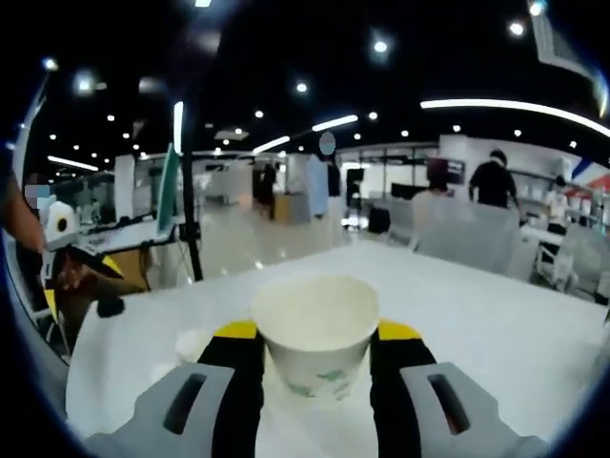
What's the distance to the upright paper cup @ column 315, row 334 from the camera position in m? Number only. 0.09
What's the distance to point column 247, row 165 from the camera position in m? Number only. 5.35
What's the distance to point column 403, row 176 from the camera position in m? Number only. 4.80
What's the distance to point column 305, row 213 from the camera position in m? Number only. 5.25
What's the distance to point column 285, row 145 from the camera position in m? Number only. 5.29
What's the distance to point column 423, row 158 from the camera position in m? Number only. 4.35
